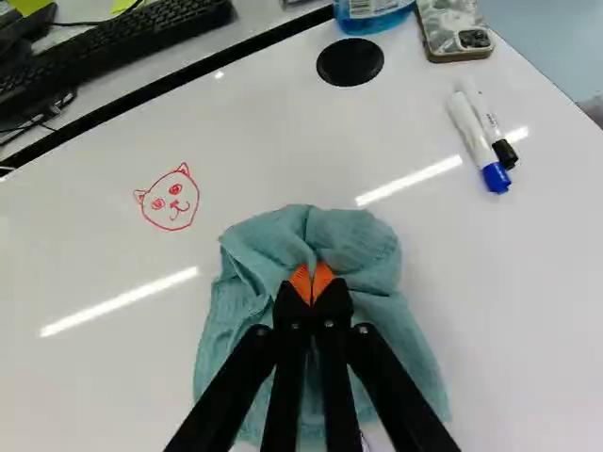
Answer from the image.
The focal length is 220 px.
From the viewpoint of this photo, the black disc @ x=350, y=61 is 301 mm away.
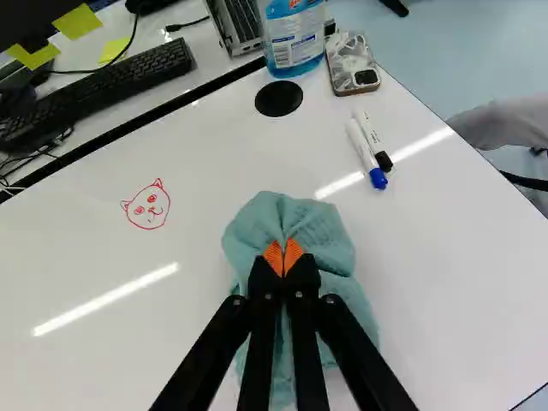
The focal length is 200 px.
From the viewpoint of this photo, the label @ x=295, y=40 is 333 mm away.
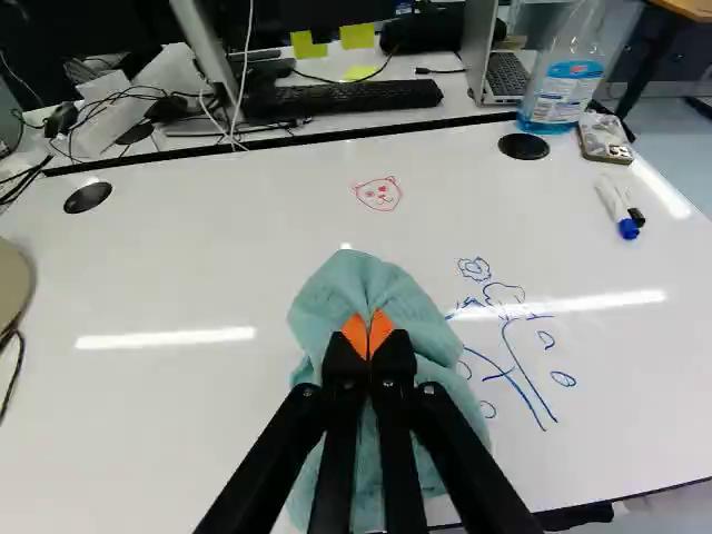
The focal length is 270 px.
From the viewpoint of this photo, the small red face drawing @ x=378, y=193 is 447 mm away.
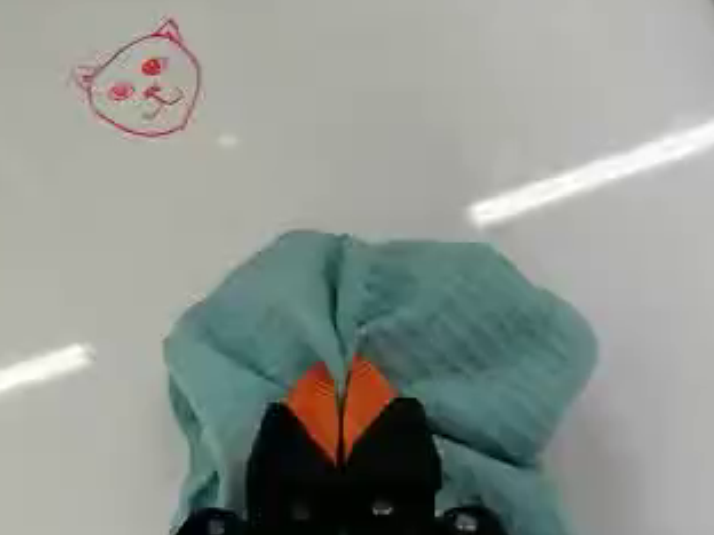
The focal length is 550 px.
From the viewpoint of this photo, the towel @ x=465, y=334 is 191 mm away.
